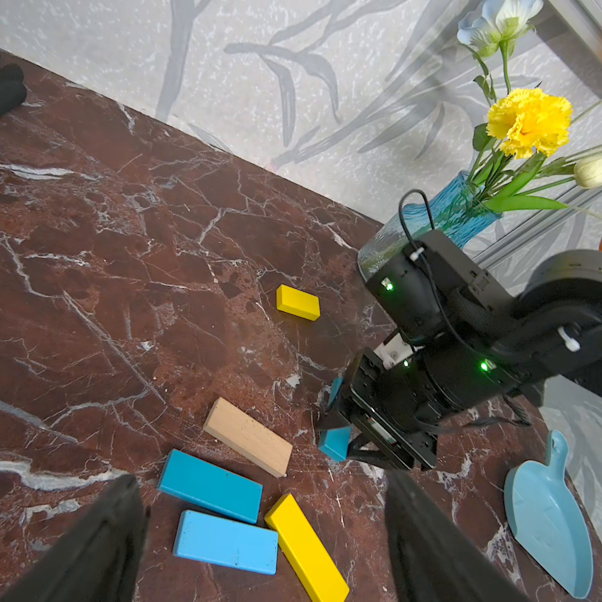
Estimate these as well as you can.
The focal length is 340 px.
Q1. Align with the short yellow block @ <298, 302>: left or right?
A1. My answer: right.

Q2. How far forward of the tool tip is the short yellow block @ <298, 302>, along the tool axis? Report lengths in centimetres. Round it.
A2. 34 cm along the approach axis.

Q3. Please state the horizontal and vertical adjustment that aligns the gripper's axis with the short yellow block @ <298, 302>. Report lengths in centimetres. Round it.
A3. It's 5 cm right and 12 cm down in the gripper's frame.

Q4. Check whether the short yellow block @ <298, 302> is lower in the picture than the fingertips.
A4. No.

